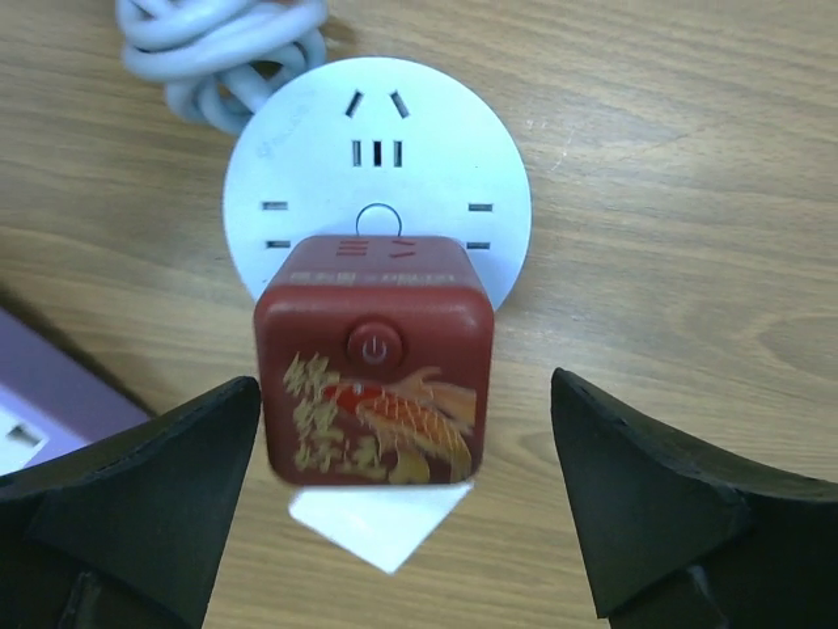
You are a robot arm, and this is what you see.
Q1. Is the straight-line separation between the dark red cube plug at (373, 379) and the gripper's fingertips more than 2 inches? Answer yes or no.
A1. No

Q2. Considering only the vertical axis of the image, is the dark red cube plug at (373, 379) down or up from the round white socket hub at (377, 171)?
A2. Down

Q3. If the gripper were moved 4 inches forward, would its fingertips pass beyond the round white socket hub at (377, 171)? Answer yes or no.
A3. Yes

